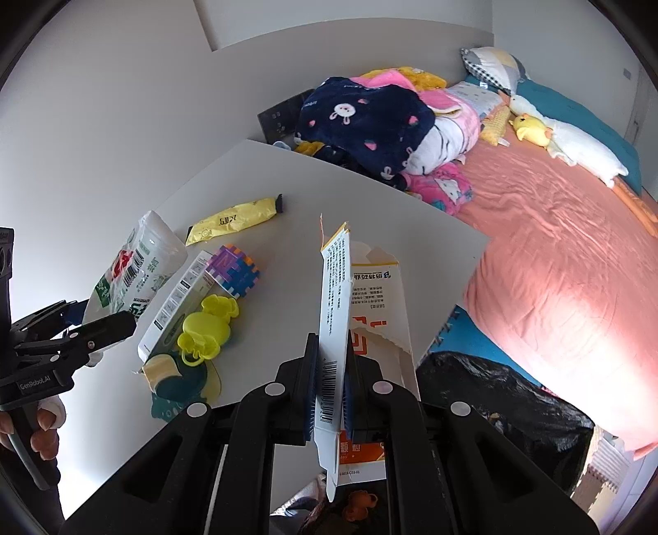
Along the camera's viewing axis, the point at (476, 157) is 73 centimetres out.
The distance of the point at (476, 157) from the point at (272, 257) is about 86 centimetres.
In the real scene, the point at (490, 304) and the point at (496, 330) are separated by 13 centimetres, point to point.
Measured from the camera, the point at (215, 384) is 21 centimetres away.
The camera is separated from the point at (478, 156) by 74 centimetres.
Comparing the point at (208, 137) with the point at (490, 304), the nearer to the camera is the point at (208, 137).
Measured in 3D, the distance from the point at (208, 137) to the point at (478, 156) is 88 centimetres.
